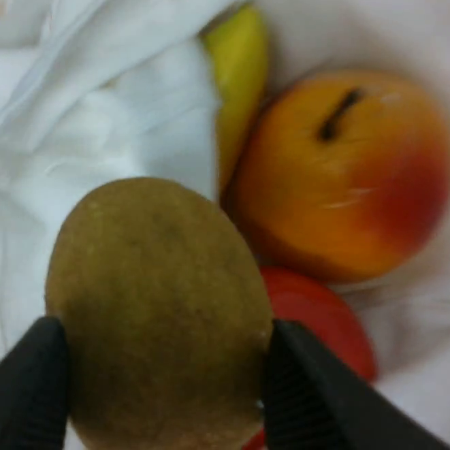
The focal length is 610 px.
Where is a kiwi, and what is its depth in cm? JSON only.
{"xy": [156, 295], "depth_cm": 10.7}
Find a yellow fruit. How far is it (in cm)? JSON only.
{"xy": [235, 40], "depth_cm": 21.4}
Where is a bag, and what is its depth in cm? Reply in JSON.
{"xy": [81, 93], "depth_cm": 22.1}
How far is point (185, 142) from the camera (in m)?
0.209
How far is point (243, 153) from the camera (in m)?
0.228
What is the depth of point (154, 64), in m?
0.214
